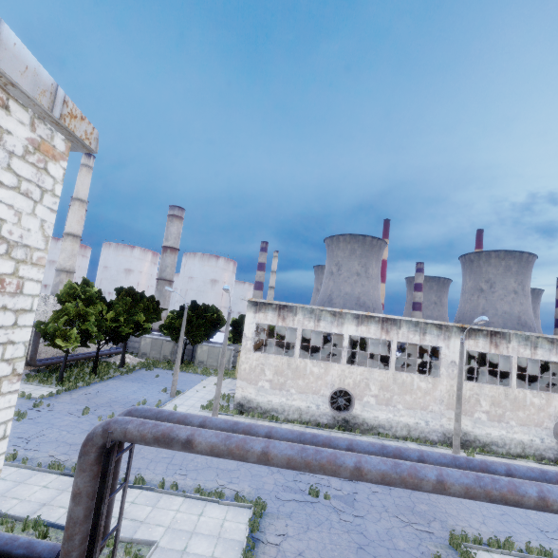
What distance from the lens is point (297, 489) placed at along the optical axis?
1531cm

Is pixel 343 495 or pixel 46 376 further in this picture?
pixel 46 376

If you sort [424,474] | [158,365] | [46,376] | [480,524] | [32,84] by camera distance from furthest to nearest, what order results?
1. [158,365]
2. [46,376]
3. [480,524]
4. [424,474]
5. [32,84]

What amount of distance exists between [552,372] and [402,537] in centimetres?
4429

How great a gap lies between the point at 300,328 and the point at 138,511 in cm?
1735

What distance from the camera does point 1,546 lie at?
8.04m

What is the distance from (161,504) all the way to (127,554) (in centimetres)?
292

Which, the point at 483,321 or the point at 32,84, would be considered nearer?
the point at 32,84

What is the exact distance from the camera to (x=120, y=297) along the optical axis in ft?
123

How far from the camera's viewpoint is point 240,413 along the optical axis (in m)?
25.8

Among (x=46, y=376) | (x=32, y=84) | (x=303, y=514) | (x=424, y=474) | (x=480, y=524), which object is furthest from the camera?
(x=46, y=376)

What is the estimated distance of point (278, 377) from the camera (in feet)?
85.9

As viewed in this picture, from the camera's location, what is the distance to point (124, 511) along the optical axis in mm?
11764

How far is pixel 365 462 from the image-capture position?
7141mm

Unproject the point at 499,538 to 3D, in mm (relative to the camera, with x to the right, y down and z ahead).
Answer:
(9312, 11021, 12836)

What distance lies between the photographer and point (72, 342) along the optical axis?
26.5m

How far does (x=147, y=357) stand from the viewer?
45.8 metres

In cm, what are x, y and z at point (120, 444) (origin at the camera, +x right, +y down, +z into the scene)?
(-455, 477, 845)

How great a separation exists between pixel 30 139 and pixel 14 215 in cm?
120

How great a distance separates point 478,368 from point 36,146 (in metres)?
48.8

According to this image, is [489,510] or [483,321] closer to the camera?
[489,510]

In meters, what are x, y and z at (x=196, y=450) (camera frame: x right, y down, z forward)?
(-2.02, 4.20, 7.24)

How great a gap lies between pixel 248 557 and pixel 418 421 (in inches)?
782
